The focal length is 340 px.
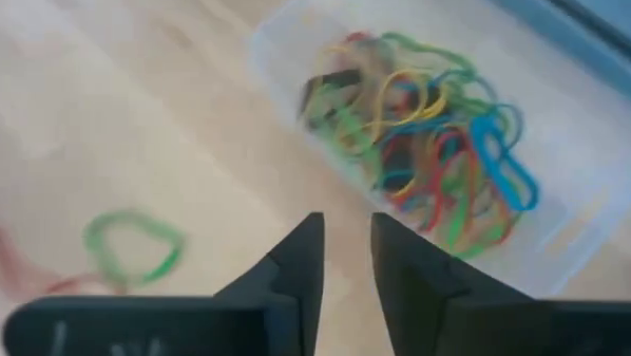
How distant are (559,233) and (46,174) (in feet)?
1.222

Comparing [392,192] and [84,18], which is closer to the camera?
[392,192]

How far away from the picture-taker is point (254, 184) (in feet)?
0.814

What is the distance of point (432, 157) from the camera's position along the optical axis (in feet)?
0.724

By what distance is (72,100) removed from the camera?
263mm

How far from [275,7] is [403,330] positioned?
26.8 centimetres

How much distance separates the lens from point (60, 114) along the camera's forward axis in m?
0.260

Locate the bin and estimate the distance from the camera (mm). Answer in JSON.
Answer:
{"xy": [568, 191], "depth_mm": 244}

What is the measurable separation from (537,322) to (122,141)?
279 mm

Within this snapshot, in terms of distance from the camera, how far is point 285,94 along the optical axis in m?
0.263

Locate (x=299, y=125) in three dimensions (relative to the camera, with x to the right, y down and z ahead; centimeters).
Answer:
(-1.2, -4.0, 25.7)

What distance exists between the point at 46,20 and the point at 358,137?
274 millimetres

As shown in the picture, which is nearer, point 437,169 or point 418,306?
point 418,306

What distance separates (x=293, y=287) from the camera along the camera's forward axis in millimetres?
62

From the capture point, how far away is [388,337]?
22.5cm

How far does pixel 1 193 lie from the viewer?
24.8 cm

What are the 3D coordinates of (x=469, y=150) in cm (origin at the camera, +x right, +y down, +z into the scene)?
(9.8, -1.8, 21.9)

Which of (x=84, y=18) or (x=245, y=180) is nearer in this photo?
(x=245, y=180)
